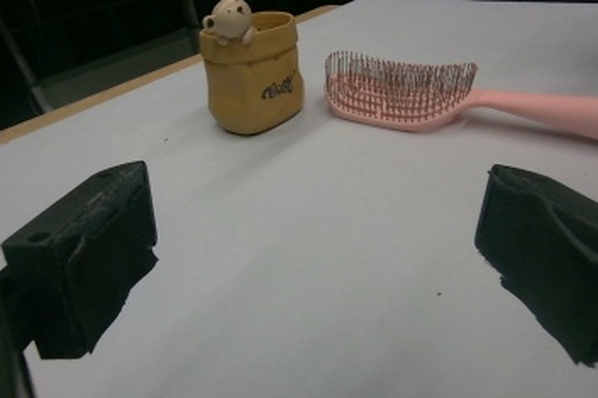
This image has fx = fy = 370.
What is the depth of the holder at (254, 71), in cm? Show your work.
Actual size ≈ 7.2 cm
Edge pixels: (205, 67), (296, 56)
Size in pixels = √((296 − 205)² + (67 − 56)²) = 92 px
Distance = focal length × actual size / size in pixels = 370 × 7.2 / 92 = 29.0 cm
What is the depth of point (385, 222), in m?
0.208
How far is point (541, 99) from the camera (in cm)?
24.9
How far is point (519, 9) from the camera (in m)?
0.484
